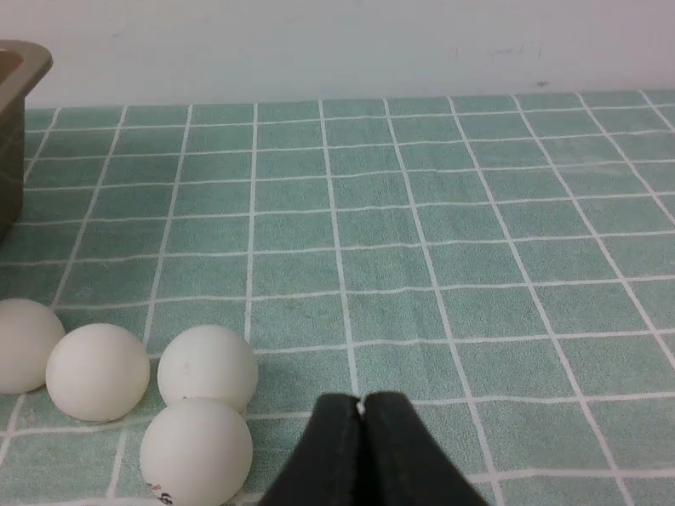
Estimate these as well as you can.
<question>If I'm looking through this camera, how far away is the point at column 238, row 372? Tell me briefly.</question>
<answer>308 millimeters or so.</answer>
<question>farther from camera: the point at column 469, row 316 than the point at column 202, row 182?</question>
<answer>nope</answer>
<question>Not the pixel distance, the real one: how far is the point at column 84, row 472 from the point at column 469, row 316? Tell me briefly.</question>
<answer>Estimated: 188 millimeters.</answer>
